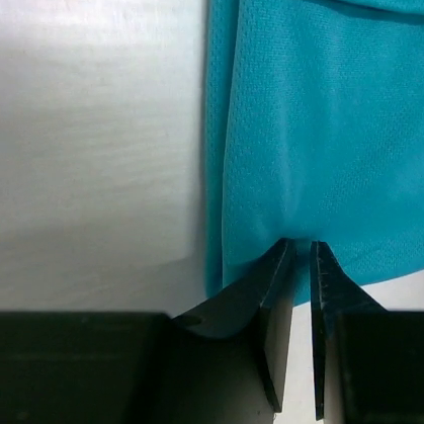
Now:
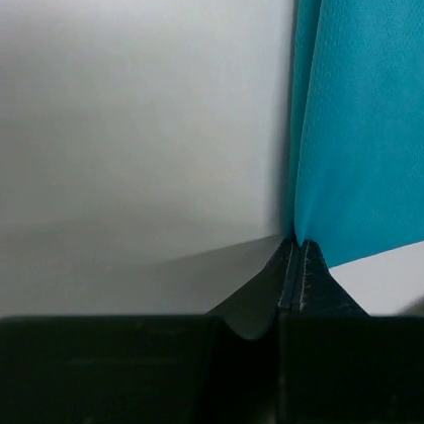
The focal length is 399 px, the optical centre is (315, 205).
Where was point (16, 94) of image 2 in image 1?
out of view
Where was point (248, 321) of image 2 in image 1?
on the gripper
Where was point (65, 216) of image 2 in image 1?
out of view
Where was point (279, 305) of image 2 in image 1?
on the gripper
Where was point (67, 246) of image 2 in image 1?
out of view
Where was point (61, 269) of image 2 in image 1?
out of view
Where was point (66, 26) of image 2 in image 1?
out of view
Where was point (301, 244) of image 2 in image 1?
on the gripper
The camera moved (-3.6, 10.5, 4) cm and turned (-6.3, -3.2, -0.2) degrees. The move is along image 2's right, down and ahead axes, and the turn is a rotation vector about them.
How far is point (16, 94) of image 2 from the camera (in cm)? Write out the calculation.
In image 1: out of view, so can't triangulate
Estimated depth ~ 8.1 cm
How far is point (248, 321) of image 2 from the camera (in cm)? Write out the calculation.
In image 1: it moves with the camera, so can't triangulate
Estimated depth ~ 7.4 cm
